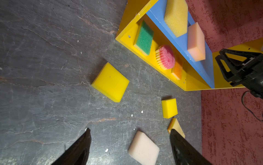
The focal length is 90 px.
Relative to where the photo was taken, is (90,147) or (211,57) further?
(211,57)

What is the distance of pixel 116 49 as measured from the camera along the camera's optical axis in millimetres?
312

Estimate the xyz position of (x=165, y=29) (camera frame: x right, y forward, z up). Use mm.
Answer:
(90, 240, 127)

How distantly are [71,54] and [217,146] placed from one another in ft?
3.10

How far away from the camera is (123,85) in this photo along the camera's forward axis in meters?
0.28

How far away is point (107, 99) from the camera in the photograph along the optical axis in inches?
10.63

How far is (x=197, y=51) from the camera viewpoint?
299mm

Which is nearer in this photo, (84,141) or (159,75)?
(84,141)

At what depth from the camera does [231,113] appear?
0.62 m

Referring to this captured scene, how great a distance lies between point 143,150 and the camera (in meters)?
0.29

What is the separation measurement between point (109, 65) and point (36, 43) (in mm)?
157

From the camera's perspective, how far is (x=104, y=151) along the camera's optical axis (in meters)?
0.25

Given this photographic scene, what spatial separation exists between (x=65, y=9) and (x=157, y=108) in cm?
42.9

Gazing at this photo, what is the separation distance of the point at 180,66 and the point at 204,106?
1.566ft

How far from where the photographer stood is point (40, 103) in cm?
18.5

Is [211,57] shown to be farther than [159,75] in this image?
Yes

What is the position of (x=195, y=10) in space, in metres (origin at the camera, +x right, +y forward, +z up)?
(0.321, 0.455, 0.330)
